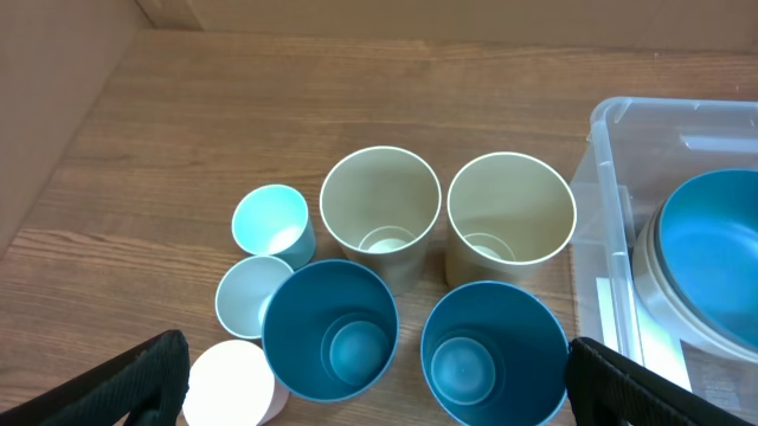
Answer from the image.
In this photo, with respect to the light-blue cup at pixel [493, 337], does the container at pixel [661, 141] appear left or right?
Answer:
right
Which horizontal way, in image terms, does the blue bowl at pixel [706, 241] need to be moved to align with the gripper?
Answer:
left
Which direction in the image, down or up, should the blue bowl at pixel [706, 241] be moved toward the light-blue cup?
Answer:
down
Would the gripper's fingertips stop short of the light-blue cup on a forward move of 80 mm? Answer yes or no.
Answer:
Yes
The blue bowl at pixel [706, 241] is the goal: which vertical direction on screen gets the container at pixel [661, 141] there?
Answer:
down
